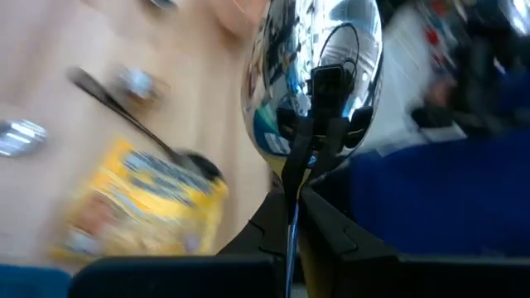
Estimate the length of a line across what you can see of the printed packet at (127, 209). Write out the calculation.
Actual span: about 14.0 cm
Edge pixels: (78, 194), (214, 238)
Span in the image = sqrt((214 - 78)^2 + (238 - 194)^2) = 143 px
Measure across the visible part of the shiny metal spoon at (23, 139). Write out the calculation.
Actual span: about 3.1 cm
Edge pixels: (23, 120), (23, 154)
Span in the image = 154 - 120 = 34 px
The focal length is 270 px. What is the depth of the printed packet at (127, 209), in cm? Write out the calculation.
Distance from the camera = focal length * actual span / span in the image = 270 * 14.0 / 143 = 26.4 cm
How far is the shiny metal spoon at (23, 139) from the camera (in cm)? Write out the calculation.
Distance from the camera = focal length * actual span / span in the image = 270 * 3.1 / 34 = 24.6 cm
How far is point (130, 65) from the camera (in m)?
0.337
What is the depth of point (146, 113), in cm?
33.1
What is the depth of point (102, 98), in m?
0.300
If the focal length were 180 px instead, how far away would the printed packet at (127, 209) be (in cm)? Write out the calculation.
Distance from the camera = focal length * actual span / span in the image = 180 * 14.0 / 143 = 17.6 cm
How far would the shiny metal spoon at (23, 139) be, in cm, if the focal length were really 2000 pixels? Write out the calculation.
Distance from the camera = focal length * actual span / span in the image = 2000 * 3.1 / 34 = 182.4 cm
